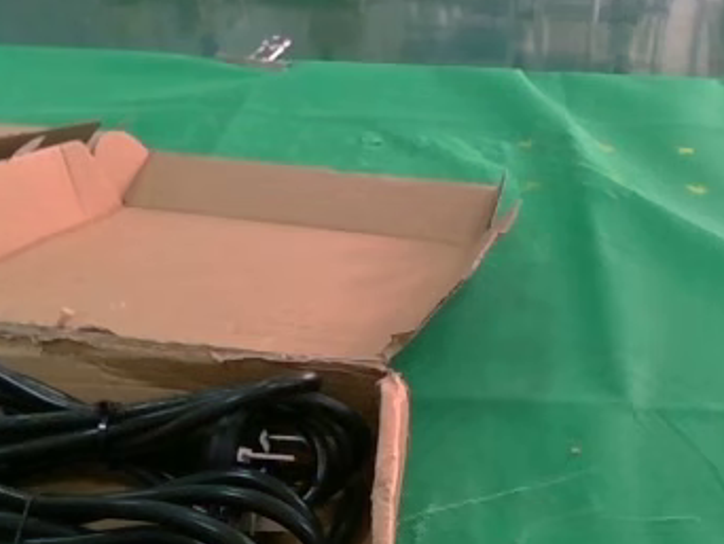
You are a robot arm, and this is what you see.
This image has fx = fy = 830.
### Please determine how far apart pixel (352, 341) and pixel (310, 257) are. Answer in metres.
0.111 metres

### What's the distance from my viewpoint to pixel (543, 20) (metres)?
2.960 metres

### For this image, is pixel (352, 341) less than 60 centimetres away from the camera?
yes

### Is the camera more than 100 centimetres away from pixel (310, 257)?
no

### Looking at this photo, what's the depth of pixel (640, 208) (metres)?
0.486 metres

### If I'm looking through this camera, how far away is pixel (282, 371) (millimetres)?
319 millimetres

